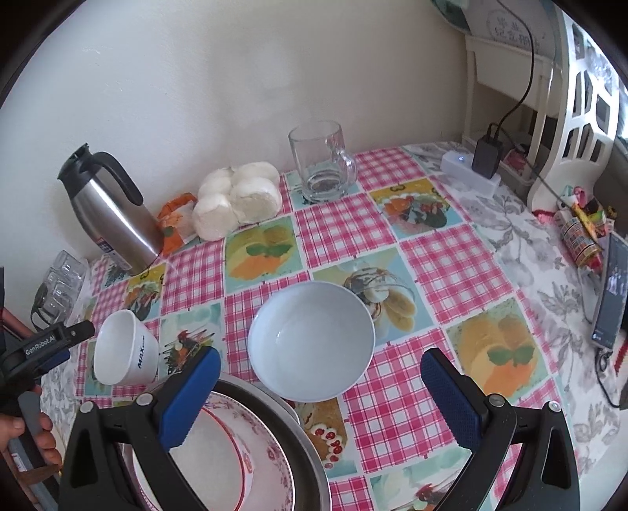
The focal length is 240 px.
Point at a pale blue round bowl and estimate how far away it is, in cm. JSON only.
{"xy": [312, 340], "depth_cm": 23.2}
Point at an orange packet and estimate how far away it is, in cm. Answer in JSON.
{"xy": [175, 220], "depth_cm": 37.3}
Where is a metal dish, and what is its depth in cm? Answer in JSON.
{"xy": [298, 432], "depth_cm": 16.5}
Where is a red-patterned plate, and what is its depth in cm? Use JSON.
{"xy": [256, 456], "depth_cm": 17.7}
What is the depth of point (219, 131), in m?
0.386
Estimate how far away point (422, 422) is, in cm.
18.8
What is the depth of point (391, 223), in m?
0.326
